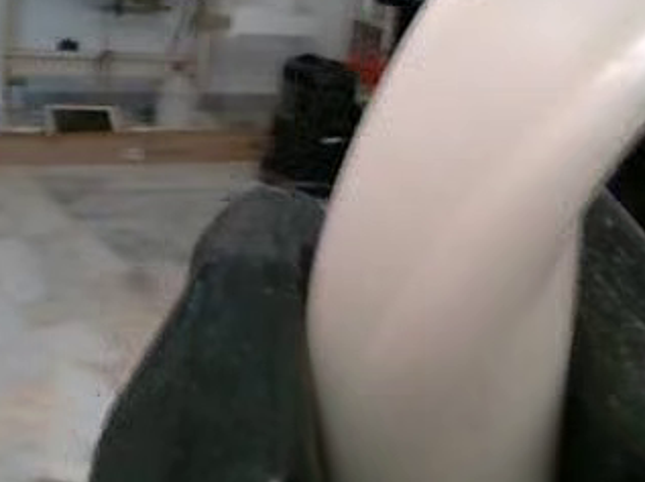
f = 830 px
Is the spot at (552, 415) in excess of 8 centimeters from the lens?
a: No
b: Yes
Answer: a
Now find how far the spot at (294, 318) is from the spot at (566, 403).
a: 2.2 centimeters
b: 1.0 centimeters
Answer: a
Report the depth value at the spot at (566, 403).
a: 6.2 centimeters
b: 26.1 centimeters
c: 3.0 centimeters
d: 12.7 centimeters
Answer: a
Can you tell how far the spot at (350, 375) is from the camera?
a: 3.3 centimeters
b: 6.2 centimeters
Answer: b
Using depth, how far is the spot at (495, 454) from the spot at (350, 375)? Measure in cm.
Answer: 1.2 centimeters.
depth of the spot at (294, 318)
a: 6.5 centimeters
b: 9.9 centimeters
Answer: a
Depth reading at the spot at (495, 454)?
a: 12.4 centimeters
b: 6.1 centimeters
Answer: b
